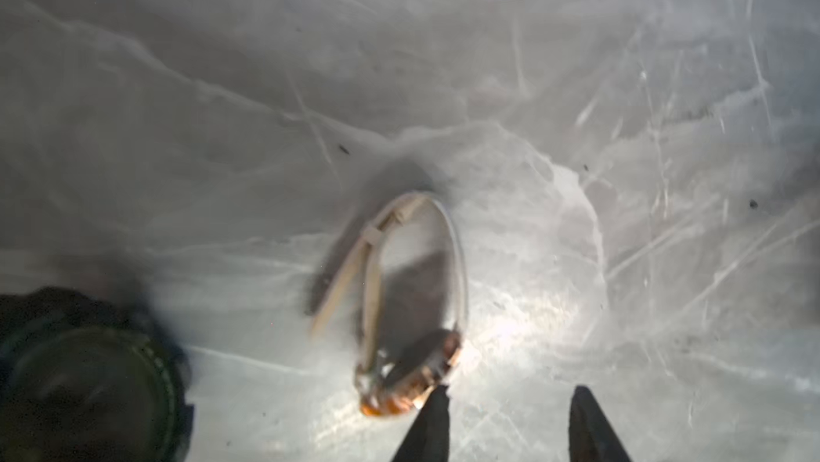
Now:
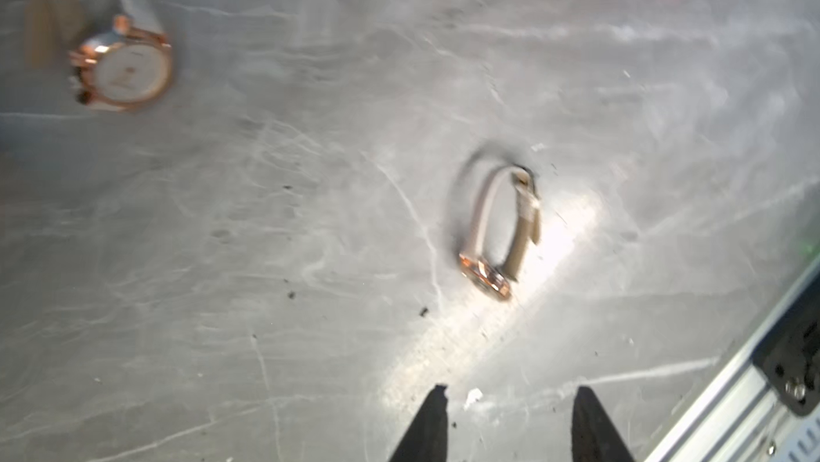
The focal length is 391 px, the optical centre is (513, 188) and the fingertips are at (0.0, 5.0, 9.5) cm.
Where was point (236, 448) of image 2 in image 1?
out of view
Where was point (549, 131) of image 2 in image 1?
[714, 458]
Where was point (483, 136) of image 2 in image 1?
[663, 455]
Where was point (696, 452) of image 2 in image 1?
out of view
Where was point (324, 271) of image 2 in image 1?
out of view
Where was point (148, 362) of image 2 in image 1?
out of view
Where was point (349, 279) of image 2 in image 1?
out of view
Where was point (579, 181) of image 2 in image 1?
out of view
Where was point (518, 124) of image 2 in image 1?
[694, 449]
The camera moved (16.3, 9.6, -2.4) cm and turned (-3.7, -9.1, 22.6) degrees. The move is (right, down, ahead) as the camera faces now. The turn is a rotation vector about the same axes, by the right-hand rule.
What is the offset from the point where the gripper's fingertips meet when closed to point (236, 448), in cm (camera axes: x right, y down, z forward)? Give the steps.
In image 1: out of view, so can't triangulate
Depth by eye ≈ 20.3 cm
Right of the camera ≈ -14.4 cm
Down from the camera ≈ 12.7 cm
From the fingertips = (right, down, depth) - fingertips = (-14.4, 12.7, 20.3) - (0.0, 5.0, 9.5) = (-14.4, 7.7, 10.8) cm
Between the fingers? no
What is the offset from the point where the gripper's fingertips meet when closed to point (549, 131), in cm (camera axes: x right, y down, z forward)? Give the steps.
In image 1: (714, 458)
Lens distortion: small
Corrected for the turn = (714, 458) rotated by (3.7, 9.1, -22.6) degrees = (885, 336)
Disparity in x = 885 - 549 = 336 px
Pixels from centre = 885 - 513 = 372 px
Depth = (focal length × move right - pixels from centre × move ahead) / disparity = (391 × 16.3 - 372 × (-2.4)) / 336 = (6373.3 - (-892.8)) / 336 = 7266.1 / 336 = 21.6 cm
Right of the camera = (x - centre x) × depth / focal length = (549 - 513) × 21.6 / 391 = 2.0 cm
Down from the camera = (y - centre y) × depth / focal length = (131 - 188) × 21.6 / 391 = -3.1 cm
From the fingertips = (right, down, depth) - fingertips = (2.0, -3.1, 21.6) - (0.0, 5.0, 9.5) = (2.0, -8.1, 12.1) cm
Between the fingers? no
